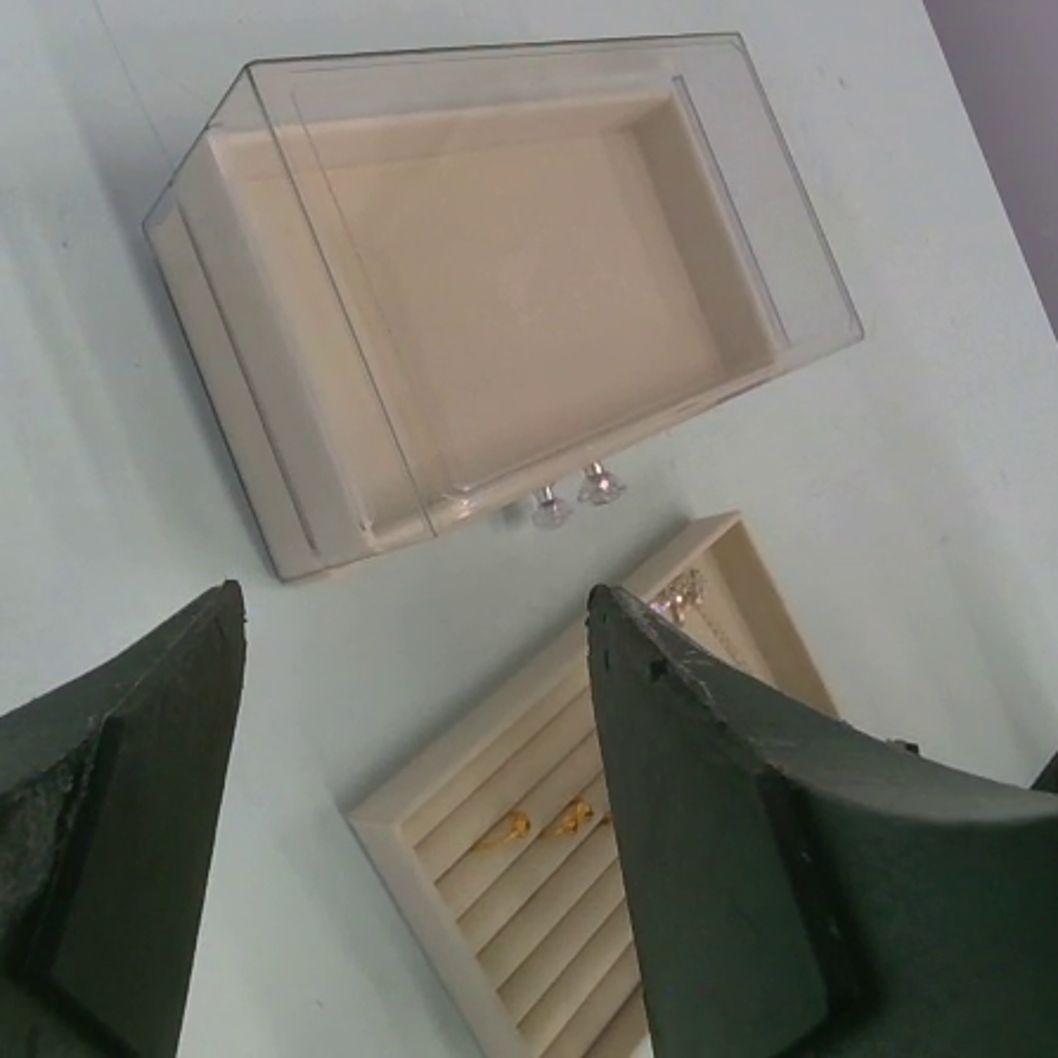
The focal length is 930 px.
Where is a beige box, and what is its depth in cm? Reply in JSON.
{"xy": [465, 271], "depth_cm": 34.3}
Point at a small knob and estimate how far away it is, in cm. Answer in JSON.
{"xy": [600, 488], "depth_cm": 34.6}
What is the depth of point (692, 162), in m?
0.400
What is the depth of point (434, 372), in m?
0.324
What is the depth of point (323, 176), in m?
0.248
